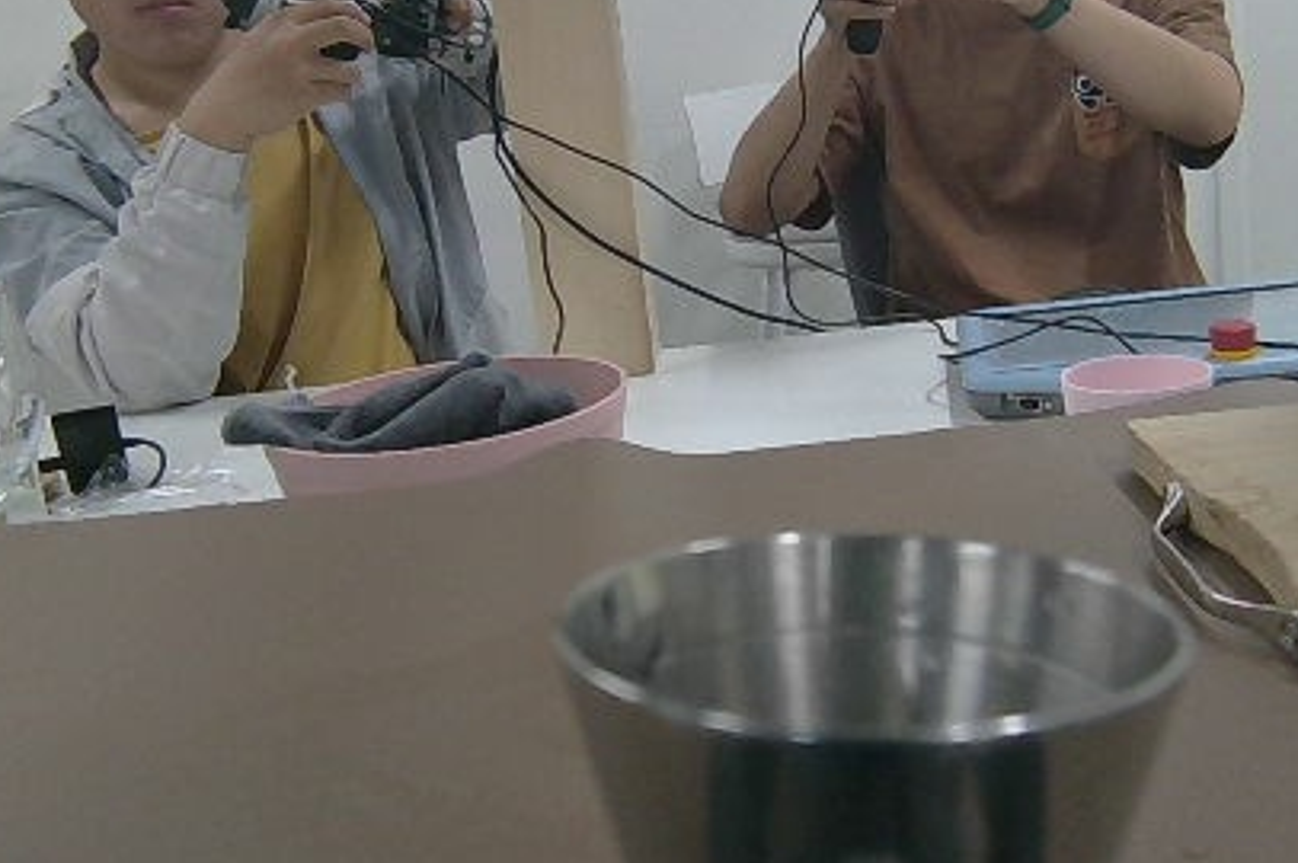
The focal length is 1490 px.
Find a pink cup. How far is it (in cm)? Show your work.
Location: (1117, 369)
Edges: (1064, 388), (1213, 367)
Apparent size = sqrt((1213 - 1064)**2 + (388 - 367)**2) = 150 px
Physical size ~ 7.5 cm
Depth = focal length * physical size / apparent size = 1490 * 7.5 / 150 = 74.5 cm
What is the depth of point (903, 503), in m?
0.542
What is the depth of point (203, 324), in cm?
126.9
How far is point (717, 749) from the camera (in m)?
0.178
